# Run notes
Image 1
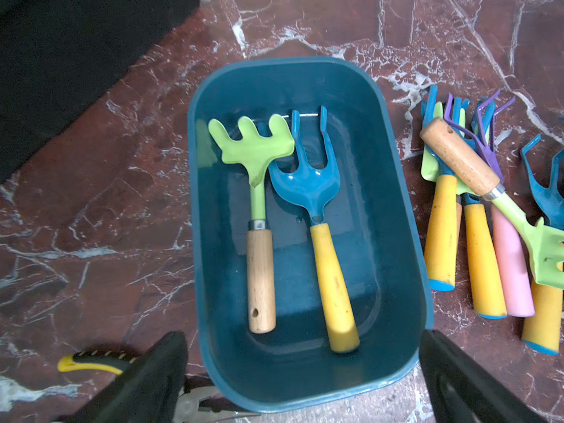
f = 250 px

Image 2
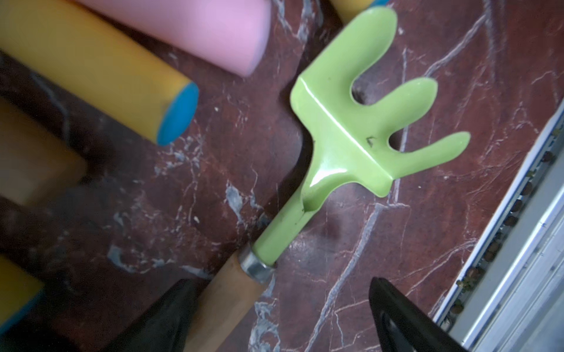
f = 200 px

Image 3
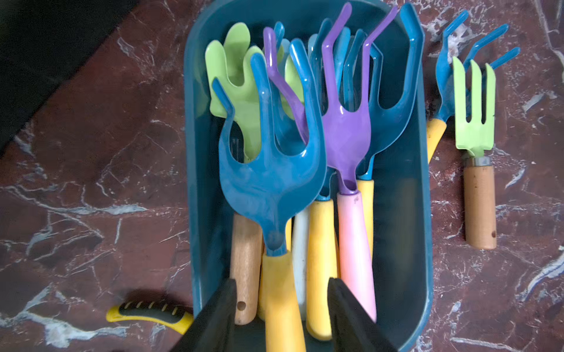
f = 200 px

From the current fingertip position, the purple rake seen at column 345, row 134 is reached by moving 46 millimetres to the right, 49 millimetres up and 77 millimetres forward.
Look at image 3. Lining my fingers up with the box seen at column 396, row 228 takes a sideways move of 96 millimetres to the right.
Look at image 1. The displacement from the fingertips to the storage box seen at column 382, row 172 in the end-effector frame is 71 millimetres to the right, 10 millimetres up and 146 millimetres forward.
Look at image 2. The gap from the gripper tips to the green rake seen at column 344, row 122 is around 78 millimetres.
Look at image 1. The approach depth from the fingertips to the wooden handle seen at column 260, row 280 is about 95 millimetres.
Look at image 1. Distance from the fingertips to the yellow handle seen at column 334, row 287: 118 millimetres.
